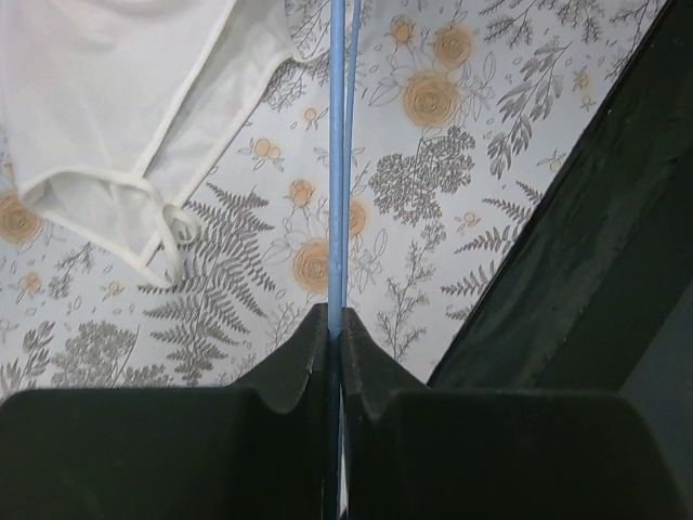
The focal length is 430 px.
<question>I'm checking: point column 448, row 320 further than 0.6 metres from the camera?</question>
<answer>No.</answer>
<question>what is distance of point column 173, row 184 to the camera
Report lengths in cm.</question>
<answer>Around 32.1 centimetres.</answer>
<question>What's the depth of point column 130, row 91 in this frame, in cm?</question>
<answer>The camera is 31.8 centimetres from point column 130, row 91.</answer>
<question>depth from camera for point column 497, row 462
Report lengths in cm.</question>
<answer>Around 3.0 centimetres.</answer>
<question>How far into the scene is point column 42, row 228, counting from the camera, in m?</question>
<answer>The camera is 0.326 metres from point column 42, row 228.</answer>
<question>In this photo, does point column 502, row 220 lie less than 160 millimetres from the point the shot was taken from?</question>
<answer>No.</answer>
